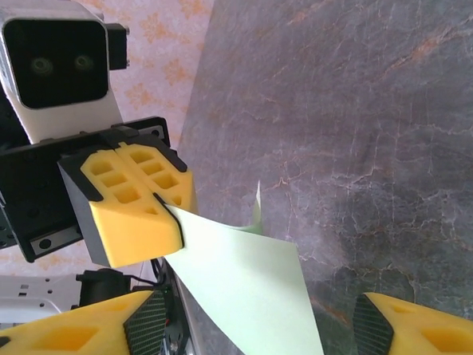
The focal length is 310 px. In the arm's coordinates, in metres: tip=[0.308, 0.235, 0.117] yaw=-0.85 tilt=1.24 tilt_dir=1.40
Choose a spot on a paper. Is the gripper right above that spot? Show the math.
Paper: pixel (243, 275)
Going straight down, the gripper lands at: (295, 306)
Error right in the picture ~ -0.017 m
Error up in the picture ~ 0.011 m
Picture right, in the arm's axes = (cos(yaw), sin(yaw)) = (cos(-0.85), sin(-0.85)) = (0.660, -0.751)
Picture up, in the arm's axes = (-sin(yaw), cos(yaw)) = (0.751, 0.660)
Move = error right * picture right + error up * picture up = -0.017 * (0.660, -0.751) + 0.011 * (0.751, 0.660) = (-0.003, 0.020) m
Target = tip + move = (0.308, 0.235) + (-0.003, 0.020) = (0.305, 0.255) m
Distance to move = sqrt((-0.003)**2 + 0.020**2) = 0.02022 m
Lined up (within 0.02 m)? 0.02022 >= 0.02, so no
